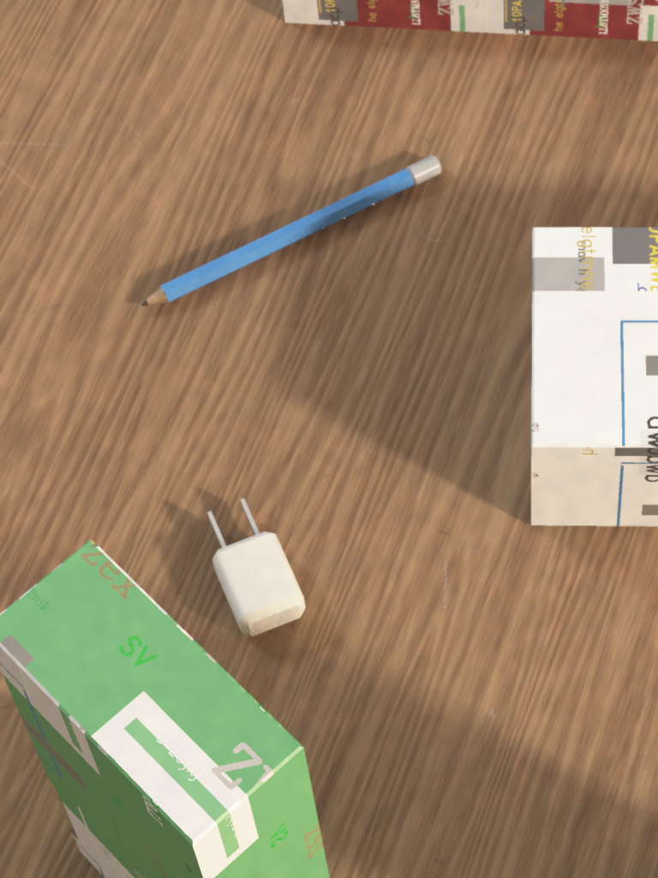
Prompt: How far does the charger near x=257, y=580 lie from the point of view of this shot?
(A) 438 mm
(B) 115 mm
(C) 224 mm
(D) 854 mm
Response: (D) 854 mm

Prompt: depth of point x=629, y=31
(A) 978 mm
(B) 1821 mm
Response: (A) 978 mm

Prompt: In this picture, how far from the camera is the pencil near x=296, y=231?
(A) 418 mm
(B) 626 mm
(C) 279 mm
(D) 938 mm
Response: (D) 938 mm

